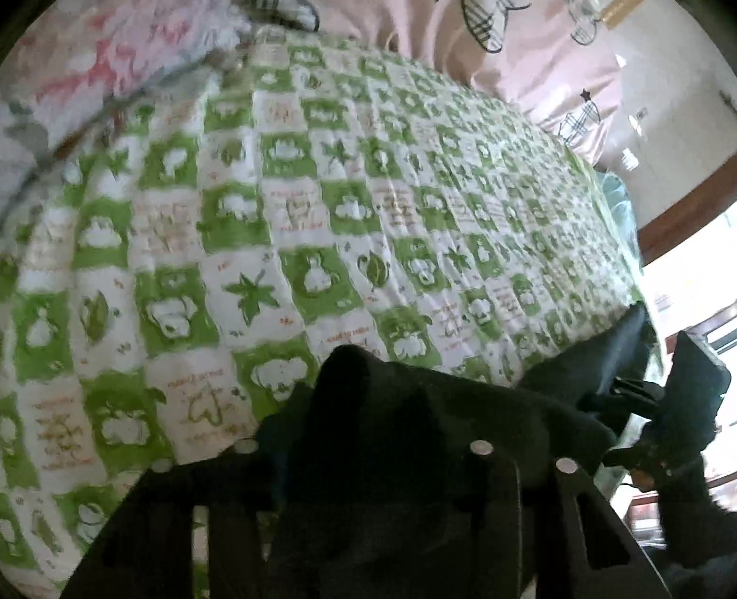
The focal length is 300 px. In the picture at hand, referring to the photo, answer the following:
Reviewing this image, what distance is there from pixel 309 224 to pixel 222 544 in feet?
0.53

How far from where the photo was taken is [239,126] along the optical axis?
16.7cm

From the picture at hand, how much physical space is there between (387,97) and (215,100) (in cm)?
17.6

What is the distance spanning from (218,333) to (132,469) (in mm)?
77

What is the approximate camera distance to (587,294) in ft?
1.11

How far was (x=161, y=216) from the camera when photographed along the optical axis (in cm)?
12.6

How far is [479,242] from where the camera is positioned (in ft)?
0.83

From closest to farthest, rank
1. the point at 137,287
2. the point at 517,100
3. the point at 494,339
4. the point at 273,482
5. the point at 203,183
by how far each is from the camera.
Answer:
1. the point at 273,482
2. the point at 137,287
3. the point at 203,183
4. the point at 494,339
5. the point at 517,100

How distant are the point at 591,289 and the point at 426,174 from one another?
31.4 cm

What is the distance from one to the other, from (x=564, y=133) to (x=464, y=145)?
1.916 feet

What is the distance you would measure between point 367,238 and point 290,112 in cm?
12.2

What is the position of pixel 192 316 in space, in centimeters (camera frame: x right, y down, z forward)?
(-8.1, 0.7, 11.9)

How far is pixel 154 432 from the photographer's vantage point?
0.09 meters

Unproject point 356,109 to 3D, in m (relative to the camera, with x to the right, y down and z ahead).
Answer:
(-0.010, -0.172, 0.228)

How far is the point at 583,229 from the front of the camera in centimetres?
43.7

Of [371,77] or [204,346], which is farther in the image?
[371,77]

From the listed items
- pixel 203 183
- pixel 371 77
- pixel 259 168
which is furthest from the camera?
pixel 371 77

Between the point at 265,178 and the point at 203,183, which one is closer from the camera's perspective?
the point at 203,183

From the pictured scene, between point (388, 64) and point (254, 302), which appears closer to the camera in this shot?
point (254, 302)

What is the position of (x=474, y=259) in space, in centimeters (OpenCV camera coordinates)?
(8.9, -3.4, 23.8)

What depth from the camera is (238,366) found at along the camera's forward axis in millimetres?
122

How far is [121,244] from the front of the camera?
0.357ft

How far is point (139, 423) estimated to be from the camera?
3.49 inches
